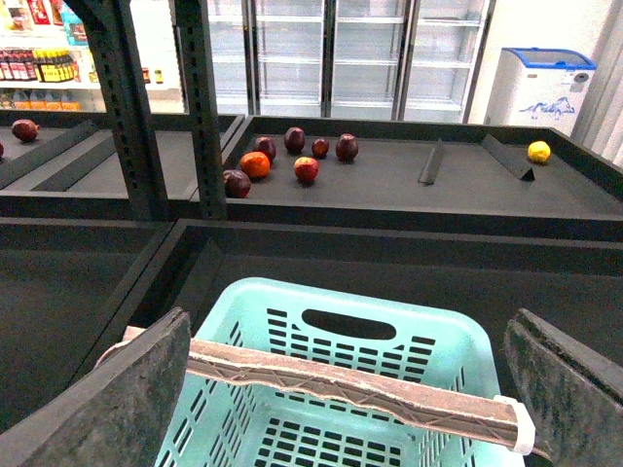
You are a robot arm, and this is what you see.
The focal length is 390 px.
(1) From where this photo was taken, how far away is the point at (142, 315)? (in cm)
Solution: about 62.2 cm
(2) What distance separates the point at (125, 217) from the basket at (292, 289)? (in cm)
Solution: about 62.7 cm
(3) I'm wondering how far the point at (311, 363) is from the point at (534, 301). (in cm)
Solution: about 66.7 cm
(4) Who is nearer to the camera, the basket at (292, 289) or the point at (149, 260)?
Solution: the basket at (292, 289)
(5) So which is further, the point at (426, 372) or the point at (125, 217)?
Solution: the point at (125, 217)
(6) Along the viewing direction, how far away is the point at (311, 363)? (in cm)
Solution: about 21.6 cm
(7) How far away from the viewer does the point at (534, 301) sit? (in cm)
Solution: about 73.0 cm
